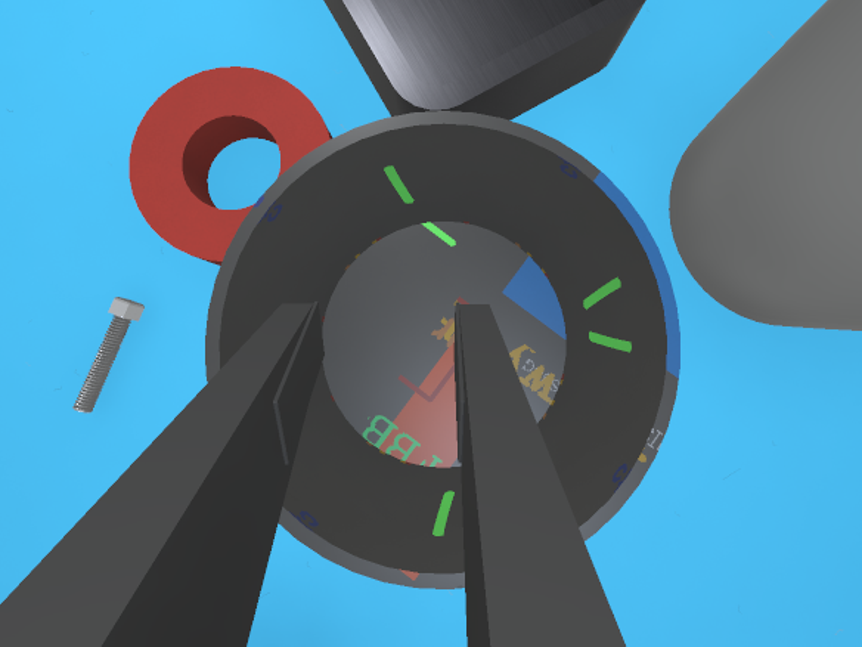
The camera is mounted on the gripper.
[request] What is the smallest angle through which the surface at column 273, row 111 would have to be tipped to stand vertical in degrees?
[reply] 90°
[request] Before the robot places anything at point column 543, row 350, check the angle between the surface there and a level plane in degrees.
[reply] 0°
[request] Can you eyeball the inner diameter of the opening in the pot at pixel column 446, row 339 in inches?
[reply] 4.2 in
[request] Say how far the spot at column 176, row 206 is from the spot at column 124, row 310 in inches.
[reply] 1.6 in
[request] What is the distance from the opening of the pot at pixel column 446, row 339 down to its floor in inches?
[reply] 2.3 in
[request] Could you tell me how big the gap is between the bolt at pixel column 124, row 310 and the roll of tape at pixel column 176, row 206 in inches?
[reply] 1.0 in
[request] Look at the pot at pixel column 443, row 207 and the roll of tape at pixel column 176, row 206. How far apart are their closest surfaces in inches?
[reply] 0.3 in
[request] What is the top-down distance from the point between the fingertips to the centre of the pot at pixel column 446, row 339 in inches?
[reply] 0.5 in
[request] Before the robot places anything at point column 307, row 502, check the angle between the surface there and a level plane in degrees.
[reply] 86°
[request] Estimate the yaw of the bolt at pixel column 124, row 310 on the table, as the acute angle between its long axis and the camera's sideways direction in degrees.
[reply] 69°
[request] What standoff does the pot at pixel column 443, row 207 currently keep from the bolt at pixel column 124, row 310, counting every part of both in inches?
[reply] 2.2 in
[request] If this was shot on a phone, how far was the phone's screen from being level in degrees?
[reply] 3°
